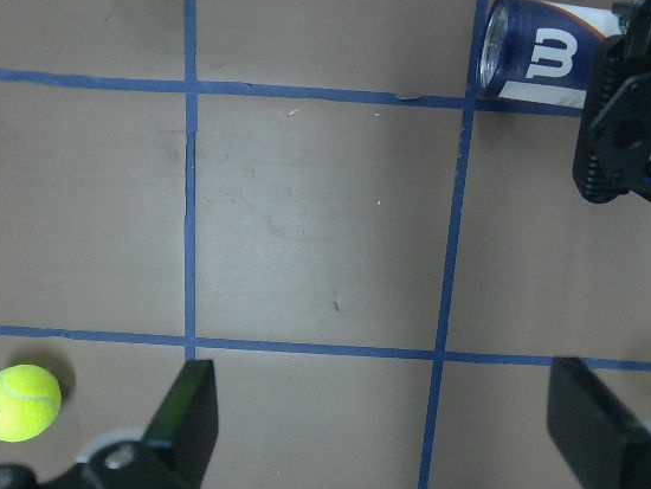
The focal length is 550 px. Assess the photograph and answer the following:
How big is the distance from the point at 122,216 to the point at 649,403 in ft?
1.776

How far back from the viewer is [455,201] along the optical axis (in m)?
0.497

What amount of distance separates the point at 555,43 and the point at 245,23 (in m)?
0.246

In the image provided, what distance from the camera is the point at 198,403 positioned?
12.8cm

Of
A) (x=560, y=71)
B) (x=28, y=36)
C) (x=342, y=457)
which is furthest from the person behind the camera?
(x=342, y=457)

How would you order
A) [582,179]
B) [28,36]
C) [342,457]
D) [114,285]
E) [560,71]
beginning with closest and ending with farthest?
[582,179], [560,71], [28,36], [114,285], [342,457]

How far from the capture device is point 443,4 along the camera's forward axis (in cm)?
45.4

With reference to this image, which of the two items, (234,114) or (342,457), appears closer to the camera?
(234,114)

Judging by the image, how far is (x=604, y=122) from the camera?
272 millimetres

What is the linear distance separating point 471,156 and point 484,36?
10.1cm

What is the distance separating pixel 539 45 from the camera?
15.13 inches

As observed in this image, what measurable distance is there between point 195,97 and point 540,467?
495mm

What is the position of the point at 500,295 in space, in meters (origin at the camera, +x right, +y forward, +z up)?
(0.165, 0.520, -0.048)

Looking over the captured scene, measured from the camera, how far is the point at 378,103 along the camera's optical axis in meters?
0.476

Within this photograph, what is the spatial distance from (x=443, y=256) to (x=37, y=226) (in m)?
0.373

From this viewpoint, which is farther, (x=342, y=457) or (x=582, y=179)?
(x=342, y=457)

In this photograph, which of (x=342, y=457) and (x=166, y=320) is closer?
(x=166, y=320)

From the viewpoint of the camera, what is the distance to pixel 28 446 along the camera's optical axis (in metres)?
0.574

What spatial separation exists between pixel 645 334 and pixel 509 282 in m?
0.146

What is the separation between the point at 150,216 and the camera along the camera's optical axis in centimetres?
50.7

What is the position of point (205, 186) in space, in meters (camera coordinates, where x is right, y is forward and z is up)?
(-0.108, 0.499, 0.052)

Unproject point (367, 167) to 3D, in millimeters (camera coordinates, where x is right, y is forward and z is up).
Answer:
(37, 491, 69)

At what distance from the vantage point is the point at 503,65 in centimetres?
39.2
